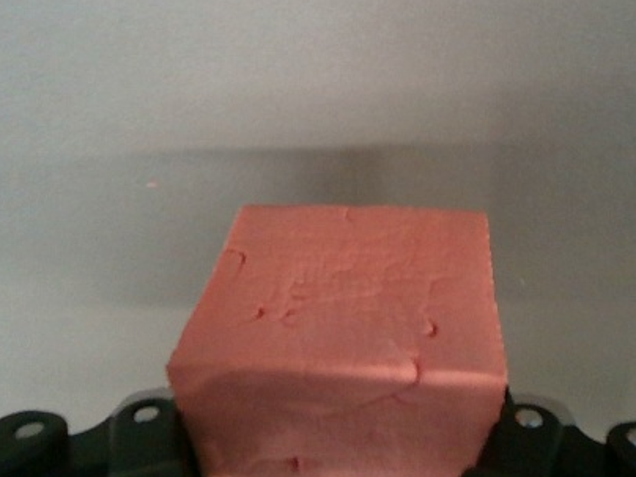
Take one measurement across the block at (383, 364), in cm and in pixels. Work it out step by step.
Actual size ≈ 6.3 cm
Endpoints: (169, 364), (504, 364)
Size in the image = 504 − 169 = 335 px
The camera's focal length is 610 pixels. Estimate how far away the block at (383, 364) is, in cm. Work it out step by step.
Distance = focal length × actual size ÷ size in the image = 610 × 6.3 ÷ 335 = 11.5 cm
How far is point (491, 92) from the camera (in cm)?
19.3
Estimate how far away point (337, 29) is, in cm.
18.5
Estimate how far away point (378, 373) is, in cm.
11.3
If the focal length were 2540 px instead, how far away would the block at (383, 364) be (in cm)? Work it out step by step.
Distance = focal length × actual size ÷ size in the image = 2540 × 6.3 ÷ 335 = 47.8 cm
